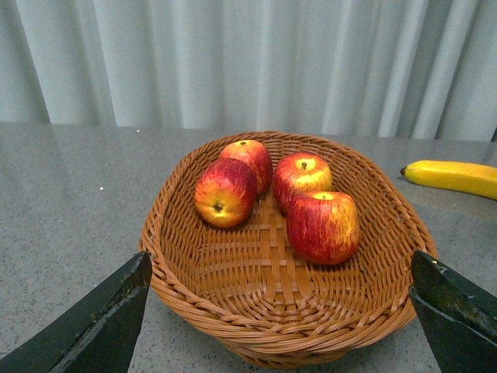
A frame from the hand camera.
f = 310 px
Input: If the arm must stay on the far side of the banana located at (x=470, y=178) from the apple located at (x=323, y=232), which side of the banana located at (x=470, y=178) should it be on, right or left?
A. left
B. right
Output: B.
Input: If paper is unrolled rightward across the image from beyond both, which of the banana located at (x=470, y=178) or the apple located at (x=323, y=232) vanishes under it first?
A. the apple
B. the banana
Output: A.
Input: If both were identical tools, which would look smaller to this wrist camera, the banana located at (x=470, y=178) or the apple located at (x=323, y=232)?
A. the banana
B. the apple
Output: A.
Input: Would the lens need a longer focus distance for the banana located at (x=470, y=178) than for the apple located at (x=323, y=232)?
A. yes
B. no
Output: A.
